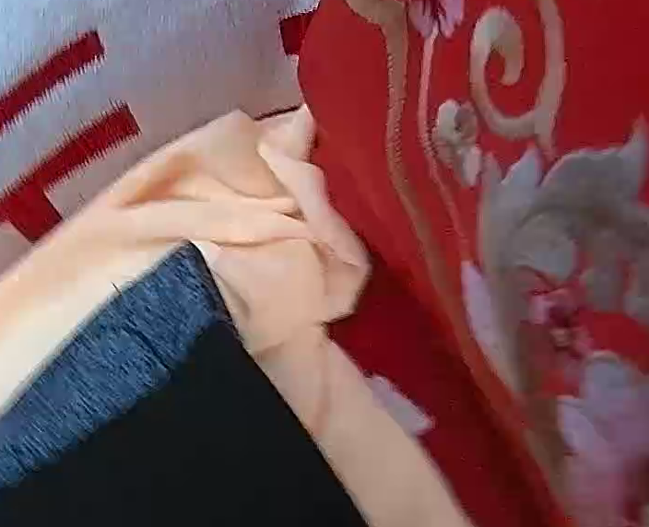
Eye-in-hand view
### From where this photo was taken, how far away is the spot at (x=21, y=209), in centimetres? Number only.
22.0

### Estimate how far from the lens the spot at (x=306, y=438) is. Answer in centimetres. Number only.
14.1

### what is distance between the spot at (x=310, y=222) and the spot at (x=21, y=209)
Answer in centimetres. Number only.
12.6

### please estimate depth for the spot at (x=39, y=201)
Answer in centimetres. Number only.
22.2

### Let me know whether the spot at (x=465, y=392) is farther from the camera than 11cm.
yes

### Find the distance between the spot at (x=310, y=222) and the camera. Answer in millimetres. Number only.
203

